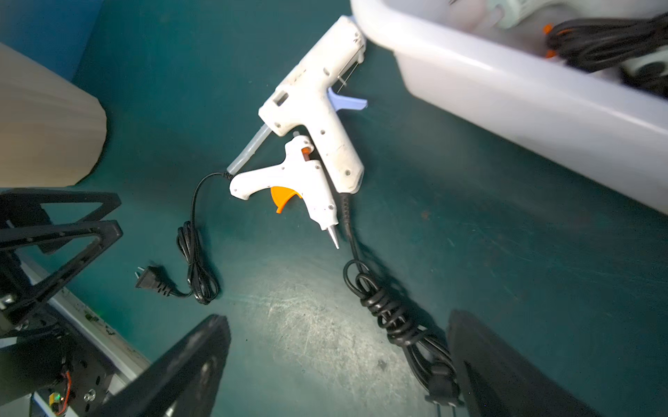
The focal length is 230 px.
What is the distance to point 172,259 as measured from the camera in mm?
317

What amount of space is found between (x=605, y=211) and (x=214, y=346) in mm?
303

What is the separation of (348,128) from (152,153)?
11.89 inches

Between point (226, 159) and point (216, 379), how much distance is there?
27.3 cm

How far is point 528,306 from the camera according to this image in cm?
20.5

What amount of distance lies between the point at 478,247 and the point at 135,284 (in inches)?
17.15

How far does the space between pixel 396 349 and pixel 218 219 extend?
0.25 meters

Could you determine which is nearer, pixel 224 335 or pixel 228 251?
pixel 224 335

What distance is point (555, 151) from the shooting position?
0.18 meters

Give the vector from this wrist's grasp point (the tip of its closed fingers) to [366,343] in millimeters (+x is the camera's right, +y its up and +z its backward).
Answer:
(29, -84, -142)

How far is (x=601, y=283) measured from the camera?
19.4cm

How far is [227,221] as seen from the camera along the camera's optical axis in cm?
30.1

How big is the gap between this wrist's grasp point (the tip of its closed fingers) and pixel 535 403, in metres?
0.06

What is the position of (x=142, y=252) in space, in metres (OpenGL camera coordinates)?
(-0.271, -0.070, -0.333)

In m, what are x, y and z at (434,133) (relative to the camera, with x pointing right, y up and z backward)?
(0.107, 0.065, -0.247)

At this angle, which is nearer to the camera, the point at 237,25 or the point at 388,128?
the point at 388,128

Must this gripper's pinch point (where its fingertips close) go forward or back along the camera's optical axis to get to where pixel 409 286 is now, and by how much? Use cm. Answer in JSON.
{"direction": "forward", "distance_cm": 13.8}

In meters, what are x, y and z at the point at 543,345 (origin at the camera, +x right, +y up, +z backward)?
(0.179, -0.116, -0.199)

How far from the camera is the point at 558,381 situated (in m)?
0.19

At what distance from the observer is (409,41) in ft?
0.46

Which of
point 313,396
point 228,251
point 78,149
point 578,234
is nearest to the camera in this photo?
point 578,234

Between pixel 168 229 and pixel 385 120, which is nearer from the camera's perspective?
pixel 385 120

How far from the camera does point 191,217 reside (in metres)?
0.30

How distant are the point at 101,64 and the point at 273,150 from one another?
1.322ft

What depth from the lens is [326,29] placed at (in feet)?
0.99

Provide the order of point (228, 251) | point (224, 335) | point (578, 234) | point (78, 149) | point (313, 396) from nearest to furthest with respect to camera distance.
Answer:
point (224, 335) → point (578, 234) → point (313, 396) → point (228, 251) → point (78, 149)

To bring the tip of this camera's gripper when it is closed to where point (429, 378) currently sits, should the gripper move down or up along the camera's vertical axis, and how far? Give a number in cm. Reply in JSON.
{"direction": "down", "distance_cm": 9.9}
